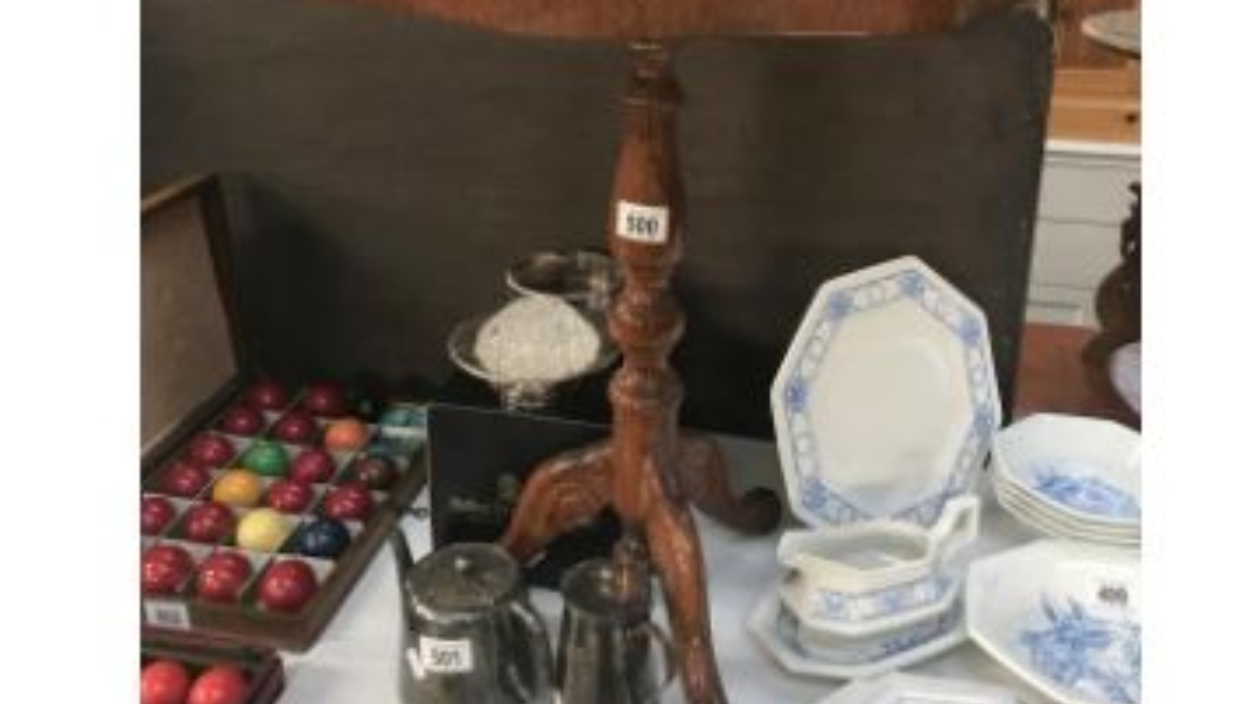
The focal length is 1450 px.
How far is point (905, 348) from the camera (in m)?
1.23
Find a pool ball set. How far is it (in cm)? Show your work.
Position in the image: (271, 513)
Edges: (145, 611), (414, 408)
Apparent span = √((414 − 145)² + (611 − 408)²) = 337 px
Physical span ≈ 29.4 cm
Distance from the camera = focal length × physical span / apparent span = 1450 × 29.4 / 337 = 126.5 cm
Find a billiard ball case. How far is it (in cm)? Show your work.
Position in the image: (250, 453)
Edges: (159, 194), (313, 642)
Apparent span = √((313 − 159)² + (642 − 194)²) = 474 px
Physical span ≈ 44.0 cm
Distance from the camera = focal length × physical span / apparent span = 1450 × 44.0 / 474 = 134.6 cm
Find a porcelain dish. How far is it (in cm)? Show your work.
Position in the image: (884, 397)
Edges: (849, 523), (922, 264)
Apparent span = √((922 − 849)² + (523 − 264)²) = 269 px
Physical span ≈ 22.7 cm
Distance from the camera = focal length × physical span / apparent span = 1450 × 22.7 / 269 = 122.4 cm
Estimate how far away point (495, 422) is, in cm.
116.5
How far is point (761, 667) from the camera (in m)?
1.11
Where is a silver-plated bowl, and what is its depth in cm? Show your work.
Position in the image: (523, 387)
Edges: (449, 355), (607, 366)
Apparent span = √((607 − 449)² + (366 − 355)²) = 158 px
Physical span ≈ 12.9 cm
Distance from the camera = focal length × physical span / apparent span = 1450 × 12.9 / 158 = 118.4 cm
